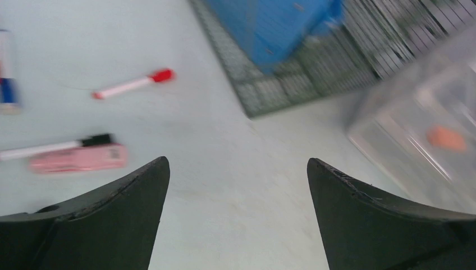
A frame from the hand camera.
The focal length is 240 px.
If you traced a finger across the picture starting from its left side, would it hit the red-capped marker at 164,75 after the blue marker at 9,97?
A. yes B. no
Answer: A. yes
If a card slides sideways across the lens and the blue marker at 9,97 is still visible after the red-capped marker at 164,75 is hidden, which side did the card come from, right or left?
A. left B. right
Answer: B. right
